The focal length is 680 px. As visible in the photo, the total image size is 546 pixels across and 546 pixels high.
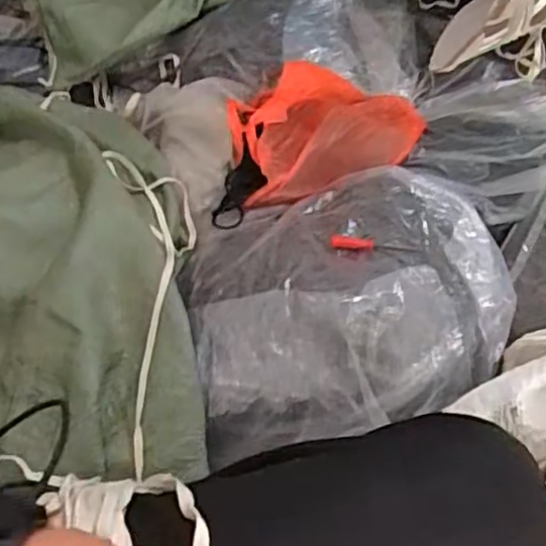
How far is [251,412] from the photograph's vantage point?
69.3cm

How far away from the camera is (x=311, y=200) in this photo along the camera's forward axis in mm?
857

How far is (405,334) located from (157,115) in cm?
45.5

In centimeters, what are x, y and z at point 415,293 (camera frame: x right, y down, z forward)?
(15.5, 1.9, 73.2)

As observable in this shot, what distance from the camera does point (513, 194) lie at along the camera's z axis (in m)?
0.871

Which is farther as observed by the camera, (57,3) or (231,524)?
(57,3)

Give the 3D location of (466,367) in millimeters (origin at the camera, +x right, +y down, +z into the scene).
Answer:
(212, 100, 741)

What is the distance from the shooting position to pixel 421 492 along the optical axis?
40.4 cm

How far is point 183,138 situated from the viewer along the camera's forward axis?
909 millimetres

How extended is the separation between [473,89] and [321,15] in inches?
10.44

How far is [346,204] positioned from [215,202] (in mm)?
178

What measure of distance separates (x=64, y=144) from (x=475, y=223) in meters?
0.509

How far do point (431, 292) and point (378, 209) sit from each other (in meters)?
0.119

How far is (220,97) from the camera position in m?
0.937

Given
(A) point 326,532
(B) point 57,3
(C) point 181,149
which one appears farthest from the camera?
(B) point 57,3

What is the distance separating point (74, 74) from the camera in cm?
104.8

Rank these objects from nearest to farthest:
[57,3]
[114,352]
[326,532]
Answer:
1. [326,532]
2. [114,352]
3. [57,3]

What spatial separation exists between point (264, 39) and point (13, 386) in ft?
1.929

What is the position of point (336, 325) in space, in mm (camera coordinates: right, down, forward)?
(67, 51, 702)

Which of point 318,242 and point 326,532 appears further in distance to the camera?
point 318,242

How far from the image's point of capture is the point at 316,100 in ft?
3.041

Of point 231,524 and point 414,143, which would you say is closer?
point 231,524

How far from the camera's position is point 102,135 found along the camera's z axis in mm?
937
